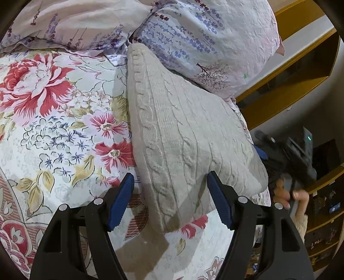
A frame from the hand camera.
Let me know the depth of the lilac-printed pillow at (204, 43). 22.7 cm.
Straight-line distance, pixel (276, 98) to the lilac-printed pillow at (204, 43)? 164.3 cm.
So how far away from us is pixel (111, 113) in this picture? 14.0 cm.
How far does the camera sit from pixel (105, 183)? 10.5 cm.
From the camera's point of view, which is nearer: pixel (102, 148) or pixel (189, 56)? Pixel (102, 148).
